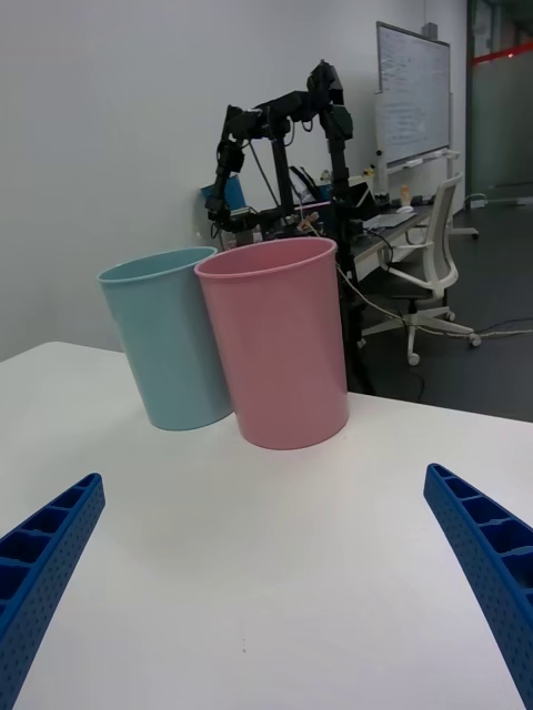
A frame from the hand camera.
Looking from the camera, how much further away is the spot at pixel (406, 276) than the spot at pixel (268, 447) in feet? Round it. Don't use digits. Six feet
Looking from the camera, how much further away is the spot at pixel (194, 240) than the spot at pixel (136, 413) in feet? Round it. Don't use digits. Five feet
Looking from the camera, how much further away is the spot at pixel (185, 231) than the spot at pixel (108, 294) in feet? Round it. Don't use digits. Five feet
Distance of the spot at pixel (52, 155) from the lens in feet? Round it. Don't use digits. Five feet
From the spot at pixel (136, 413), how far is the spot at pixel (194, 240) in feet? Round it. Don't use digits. Five feet
